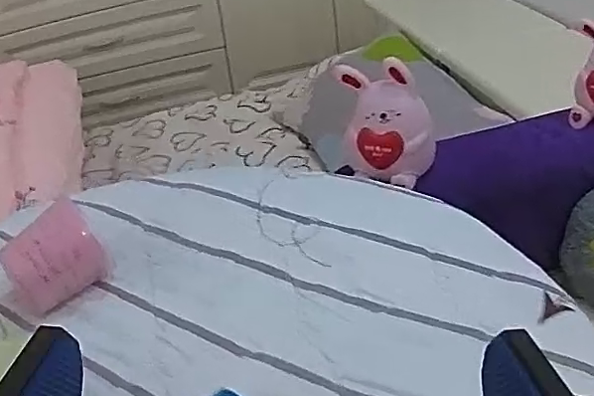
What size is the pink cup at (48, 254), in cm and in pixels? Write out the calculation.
Physical size ≈ 5.8 cm
Edge pixels: (29, 225), (75, 295)
Size in the image = √((75 − 29)² + (295 − 225)²) = 84 px
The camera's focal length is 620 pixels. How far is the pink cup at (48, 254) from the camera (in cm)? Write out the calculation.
Depth = focal length × physical size ÷ size in the image = 620 × 5.8 ÷ 84 = 42.8 cm
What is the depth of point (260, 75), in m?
2.157
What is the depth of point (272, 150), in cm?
142.1
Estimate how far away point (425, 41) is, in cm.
143.5
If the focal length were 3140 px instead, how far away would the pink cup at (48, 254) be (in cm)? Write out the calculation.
Depth = focal length × physical size ÷ size in the image = 3140 × 5.8 ÷ 84 = 216.8 cm
